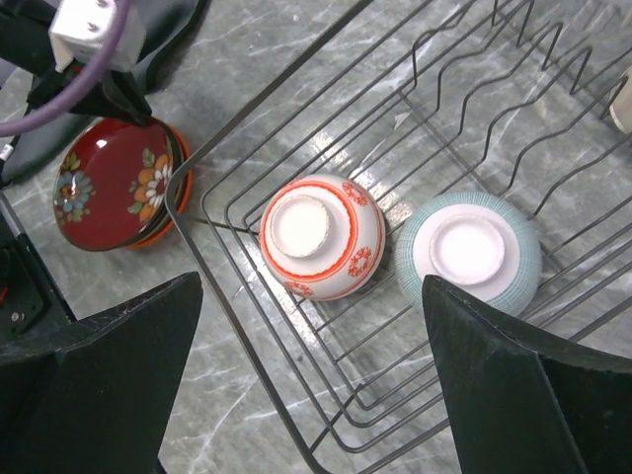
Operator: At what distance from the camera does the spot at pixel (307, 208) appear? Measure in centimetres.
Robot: about 30.0 centimetres
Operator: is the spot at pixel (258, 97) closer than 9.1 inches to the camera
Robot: no
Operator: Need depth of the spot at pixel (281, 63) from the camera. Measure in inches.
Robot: about 16.8 inches
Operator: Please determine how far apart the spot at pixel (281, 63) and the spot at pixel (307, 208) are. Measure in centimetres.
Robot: about 21.4 centimetres
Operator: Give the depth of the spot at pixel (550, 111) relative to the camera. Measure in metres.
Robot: about 0.334 metres
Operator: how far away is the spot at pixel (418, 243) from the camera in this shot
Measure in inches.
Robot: about 11.2 inches
